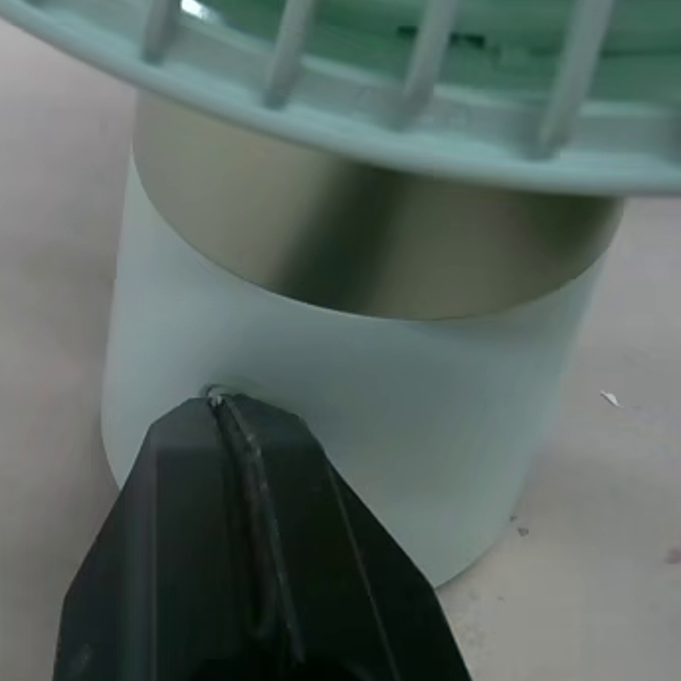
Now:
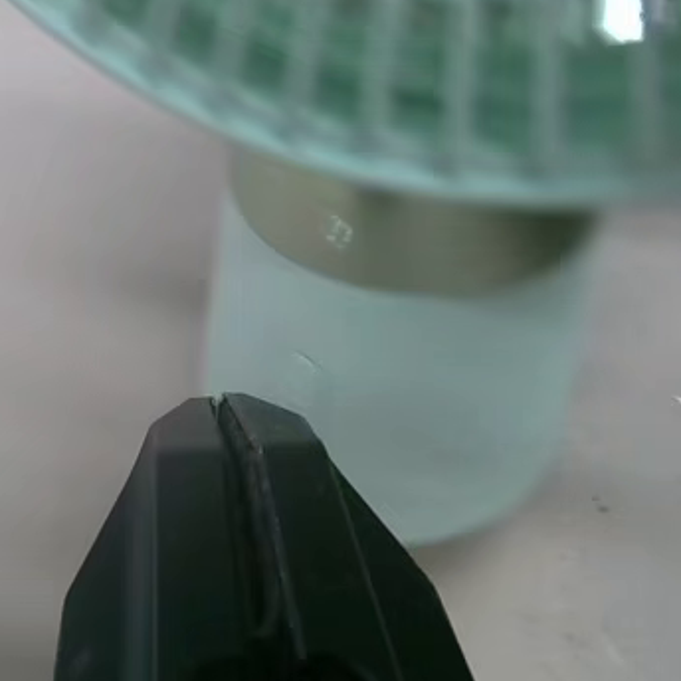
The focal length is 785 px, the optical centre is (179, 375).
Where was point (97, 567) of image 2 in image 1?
on the gripper
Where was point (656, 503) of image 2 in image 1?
[579, 528]
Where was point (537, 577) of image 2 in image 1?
hidden
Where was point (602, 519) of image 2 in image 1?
[516, 548]
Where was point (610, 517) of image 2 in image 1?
[525, 546]
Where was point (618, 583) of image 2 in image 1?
[537, 631]
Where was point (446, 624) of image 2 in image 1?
on the gripper
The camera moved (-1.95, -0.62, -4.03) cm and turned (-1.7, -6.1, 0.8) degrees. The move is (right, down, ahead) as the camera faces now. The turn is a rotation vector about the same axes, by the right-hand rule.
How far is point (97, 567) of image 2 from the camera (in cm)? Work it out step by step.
In image 1: it moves with the camera, so can't triangulate
Depth ≈ 6.7 cm
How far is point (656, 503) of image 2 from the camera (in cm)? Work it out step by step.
In image 1: (579, 528)
Lens distortion: too large to triangulate
Depth ≈ 16.8 cm
